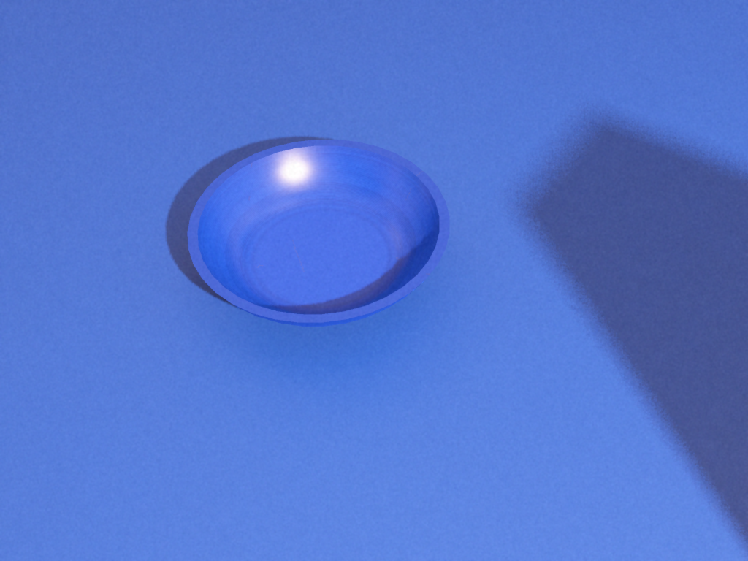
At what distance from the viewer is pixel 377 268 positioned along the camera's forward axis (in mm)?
373

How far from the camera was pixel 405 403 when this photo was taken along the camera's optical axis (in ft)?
1.126

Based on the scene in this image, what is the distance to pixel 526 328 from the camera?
36.0 cm

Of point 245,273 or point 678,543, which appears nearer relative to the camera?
point 678,543

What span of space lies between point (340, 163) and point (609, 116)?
9.8 cm

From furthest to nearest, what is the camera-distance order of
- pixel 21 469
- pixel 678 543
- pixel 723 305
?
pixel 723 305
pixel 21 469
pixel 678 543

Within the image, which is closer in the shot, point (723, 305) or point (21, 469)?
point (21, 469)

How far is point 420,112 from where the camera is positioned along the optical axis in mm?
429

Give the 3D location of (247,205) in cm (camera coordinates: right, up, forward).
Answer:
(-3.9, 2.3, 38.7)

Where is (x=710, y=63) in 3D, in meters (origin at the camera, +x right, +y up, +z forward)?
(0.119, 0.077, 0.443)

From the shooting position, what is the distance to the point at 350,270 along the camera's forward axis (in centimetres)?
37.3

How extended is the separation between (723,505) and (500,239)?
0.109 metres

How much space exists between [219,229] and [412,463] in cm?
9.7

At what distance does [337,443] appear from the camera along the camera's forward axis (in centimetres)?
33.5

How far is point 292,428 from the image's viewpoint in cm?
33.9

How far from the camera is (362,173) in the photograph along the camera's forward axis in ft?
1.284

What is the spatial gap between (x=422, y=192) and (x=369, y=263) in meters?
0.027

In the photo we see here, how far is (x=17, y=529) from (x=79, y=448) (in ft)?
0.091

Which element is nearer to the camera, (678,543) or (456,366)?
(678,543)

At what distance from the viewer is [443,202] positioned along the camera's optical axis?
37.2cm

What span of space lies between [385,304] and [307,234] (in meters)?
0.050

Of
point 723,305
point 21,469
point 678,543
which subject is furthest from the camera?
point 723,305

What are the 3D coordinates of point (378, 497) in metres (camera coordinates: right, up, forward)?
(0.001, -0.056, 0.322)
